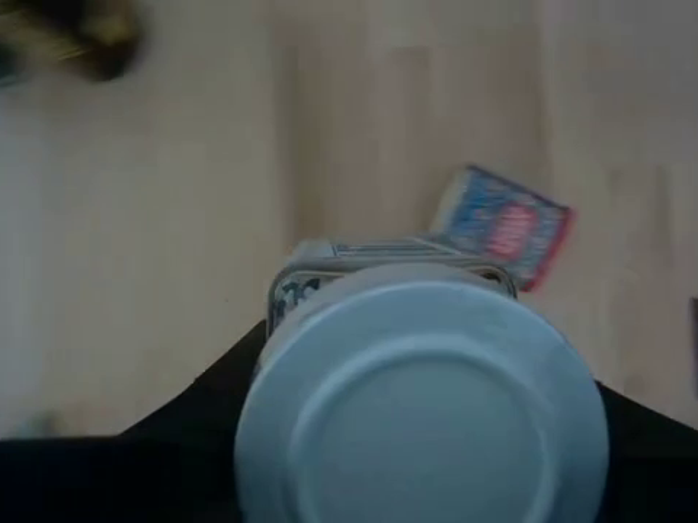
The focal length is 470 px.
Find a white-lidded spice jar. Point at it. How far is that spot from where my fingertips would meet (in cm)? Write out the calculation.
Where the fingertips would meet: pixel (391, 348), depth ≈ 11.0 cm
White-lidded spice jar: pixel (420, 400), depth ≈ 5.8 cm
Ahead = object depth - fingertip depth = 5.8 - 11.0 = -5.2 cm
Right of the fingertips ≈ -0.1 cm
Down from the fingertips ≈ -0.2 cm
Straight-line distance = √(ahead² + right² + down²) = √((-5.2)² + (-0.1)² + (-0.2)²) = 5.2 cm
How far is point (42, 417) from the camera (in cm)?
40.9
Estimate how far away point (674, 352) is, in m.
0.348
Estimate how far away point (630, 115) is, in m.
0.345
